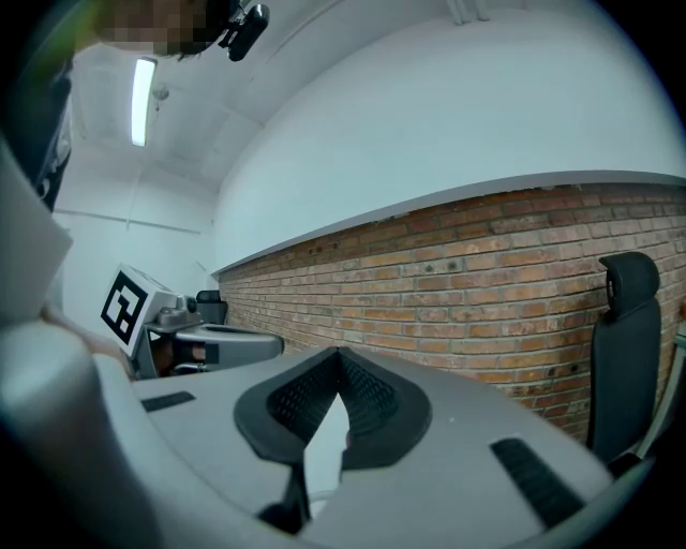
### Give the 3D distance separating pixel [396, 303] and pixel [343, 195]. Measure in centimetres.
Around 50.6 centimetres.

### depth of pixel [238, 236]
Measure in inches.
Somewhere near 55.1 inches.

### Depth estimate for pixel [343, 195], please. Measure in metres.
It's about 0.658 metres away.

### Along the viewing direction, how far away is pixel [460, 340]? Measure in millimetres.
That's 478 millimetres.

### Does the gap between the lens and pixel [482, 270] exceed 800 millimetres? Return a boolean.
False

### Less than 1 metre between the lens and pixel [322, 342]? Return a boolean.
True

